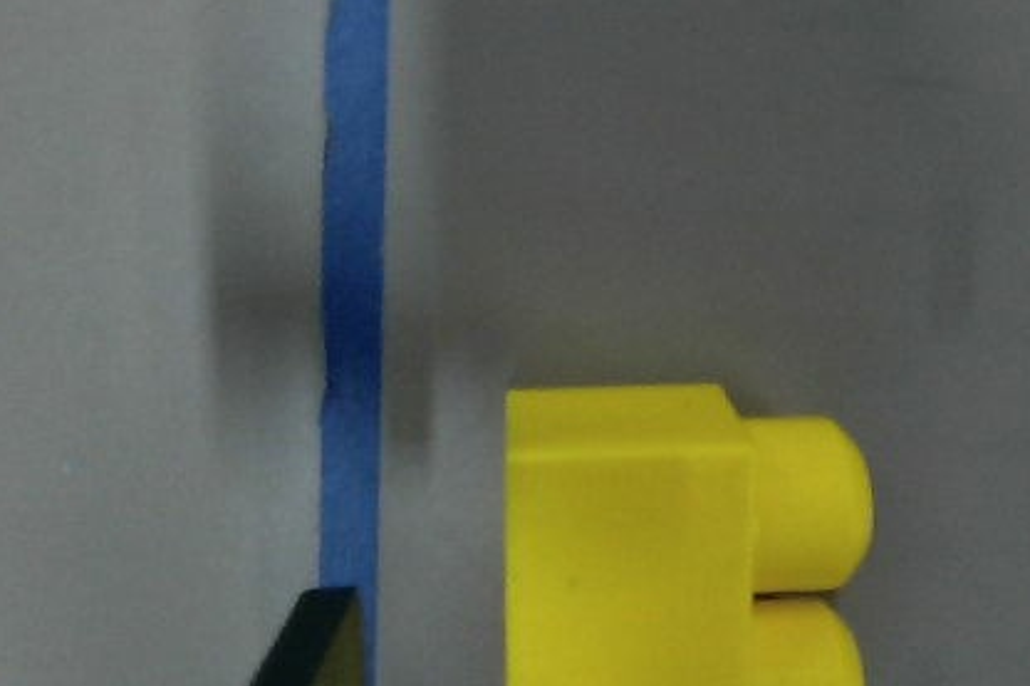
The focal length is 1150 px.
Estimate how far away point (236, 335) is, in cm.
19.4
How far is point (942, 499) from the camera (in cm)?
20.7
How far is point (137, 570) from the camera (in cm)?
19.8
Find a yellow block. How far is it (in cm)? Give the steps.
Pixel: (657, 506)
Endpoints: (508, 585), (838, 585)
Apparent size = 838 − 508 = 330 px
Actual size ≈ 5.3 cm
Depth = focal length × actual size / apparent size = 1150 × 5.3 / 330 = 18.5 cm
